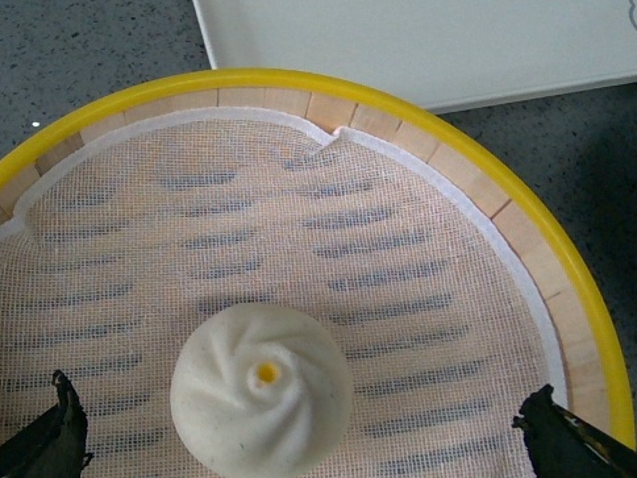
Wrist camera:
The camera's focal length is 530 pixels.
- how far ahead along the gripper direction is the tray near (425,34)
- Looks like 242 mm.
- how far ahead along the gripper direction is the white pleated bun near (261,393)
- Looks like 35 mm.
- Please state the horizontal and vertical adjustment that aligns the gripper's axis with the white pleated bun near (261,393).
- Go 7 mm left and 24 mm down.
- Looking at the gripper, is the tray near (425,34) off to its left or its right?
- Right, no doubt.
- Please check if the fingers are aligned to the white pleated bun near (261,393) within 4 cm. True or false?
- True.
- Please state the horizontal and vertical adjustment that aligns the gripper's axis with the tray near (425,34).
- It's 85 mm right and 54 mm up in the gripper's frame.
